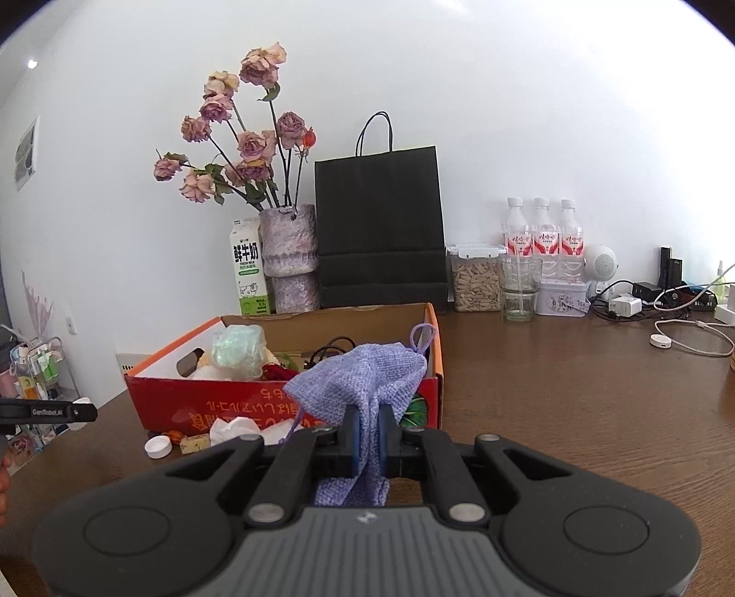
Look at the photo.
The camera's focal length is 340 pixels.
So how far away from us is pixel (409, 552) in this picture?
Maybe 1.8in.
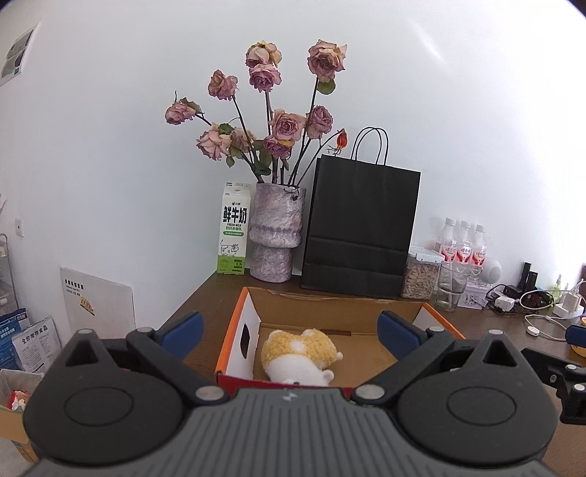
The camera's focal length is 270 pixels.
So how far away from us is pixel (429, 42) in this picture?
Maybe 23.8in.
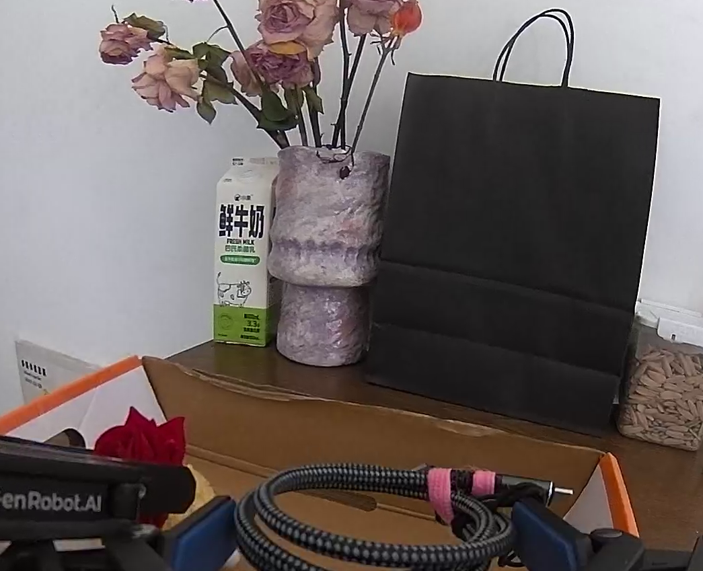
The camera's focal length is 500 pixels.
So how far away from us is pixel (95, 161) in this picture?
Maybe 32.9in.
